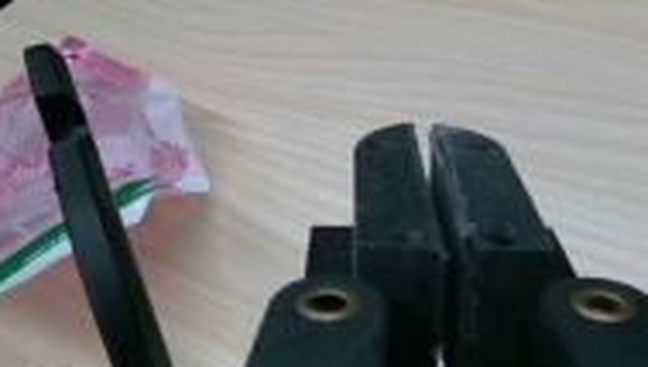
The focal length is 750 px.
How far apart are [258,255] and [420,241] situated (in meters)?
0.223

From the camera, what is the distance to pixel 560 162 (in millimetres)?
280

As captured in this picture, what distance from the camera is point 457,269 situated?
82 mm

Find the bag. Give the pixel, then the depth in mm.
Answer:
(18, 183), 323 mm

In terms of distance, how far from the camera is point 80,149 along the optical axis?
88 mm

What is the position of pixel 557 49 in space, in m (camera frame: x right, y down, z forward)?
(0.104, -0.060, 0.324)

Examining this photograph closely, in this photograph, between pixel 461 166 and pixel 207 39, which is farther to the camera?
pixel 207 39

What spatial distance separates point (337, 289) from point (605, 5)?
30.4 cm

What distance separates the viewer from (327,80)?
36.2 cm

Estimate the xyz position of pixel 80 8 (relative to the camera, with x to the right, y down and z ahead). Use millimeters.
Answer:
(-165, -120, 509)

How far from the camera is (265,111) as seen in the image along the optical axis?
1.184ft

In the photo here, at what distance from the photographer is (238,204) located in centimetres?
32.3

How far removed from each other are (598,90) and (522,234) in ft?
0.793

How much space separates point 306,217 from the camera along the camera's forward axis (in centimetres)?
30.3

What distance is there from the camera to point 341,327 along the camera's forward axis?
0.070 m

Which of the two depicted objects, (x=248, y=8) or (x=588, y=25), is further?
(x=248, y=8)

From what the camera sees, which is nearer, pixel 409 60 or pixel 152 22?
pixel 409 60

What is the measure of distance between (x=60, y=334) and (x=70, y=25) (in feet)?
0.850
